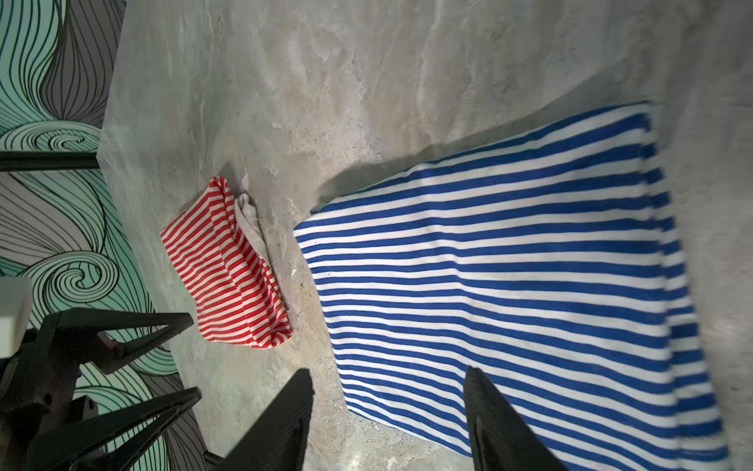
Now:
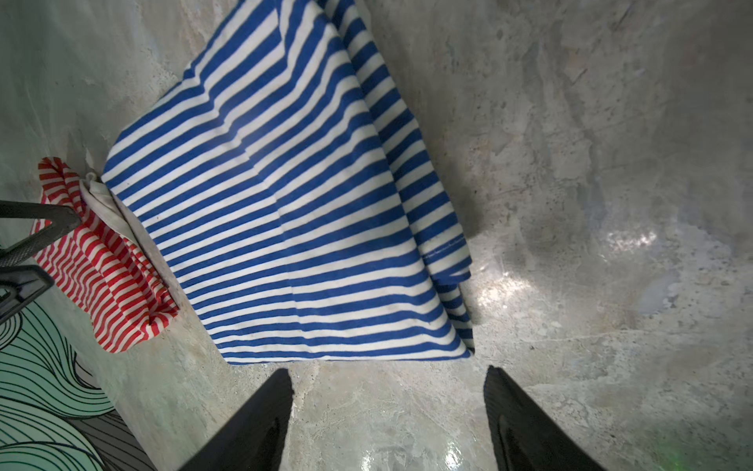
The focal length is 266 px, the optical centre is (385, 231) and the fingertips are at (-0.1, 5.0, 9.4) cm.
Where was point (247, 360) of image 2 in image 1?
[376, 419]
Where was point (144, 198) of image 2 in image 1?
[325, 256]
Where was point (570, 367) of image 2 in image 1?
out of view
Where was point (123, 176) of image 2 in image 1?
[314, 236]
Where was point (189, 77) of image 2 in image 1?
[417, 177]
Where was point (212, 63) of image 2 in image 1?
[461, 183]
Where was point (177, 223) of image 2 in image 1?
[348, 284]
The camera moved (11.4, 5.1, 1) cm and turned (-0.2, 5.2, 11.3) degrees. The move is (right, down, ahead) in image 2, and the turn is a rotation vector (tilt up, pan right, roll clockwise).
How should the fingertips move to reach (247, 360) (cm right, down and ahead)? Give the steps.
Same point in image 1: (376, 419)
Lens distortion: small
With the camera's turn undone = (376, 419) rotated by (0.2, -5.2, -11.3) degrees = (389, 418)
Parallax in x = 389 - 247 = 142 px
Pixels from centre = 389 - 385 = 4 px
Depth = (focal length * move right - pixels from centre * move ahead) / parallax = (266 * 11.4 - 4 * 1) / 142 = (3032.4 - 4) / 142 = 3028.4 / 142 = 21.3 cm
Right of the camera ~ -11.2 cm
Down from the camera ~ 9.7 cm
Offset = (right, down, depth) - fingertips = (-11.2, 9.7, 21.3) - (-0.1, 5.0, 9.4) = (-11.1, 4.7, 11.9) cm
If I closed now, would that point be between the fingertips? no
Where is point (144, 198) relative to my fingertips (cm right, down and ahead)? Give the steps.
Same point in image 1: (325, 256)
Lens distortion: small
With the camera's turn undone = (325, 256) rotated by (0.2, -5.2, -11.3) degrees = (305, 270)
Parallax in x = 305 - 144 = 161 px
Pixels from centre = 305 - 385 = -80 px
Depth = (focal length * move right - pixels from centre * move ahead) / parallax = (266 * 11.4 - (-80) * 1) / 161 = (3032.4 - (-80)) / 161 = 3112.4 / 161 = 19.3 cm
Right of the camera = (x - centre x) * depth / focal length = (144 - 385) * 19.3 / 266 = -17.5 cm
Down from the camera = (y - centre y) * depth / focal length = (198 - 231) * 19.3 / 266 = -2.4 cm
Offset = (right, down, depth) - fingertips = (-17.5, -2.4, 19.3) - (-0.1, 5.0, 9.4) = (-17.4, -7.4, 9.9) cm
If I closed now, would that point be between the fingertips? no
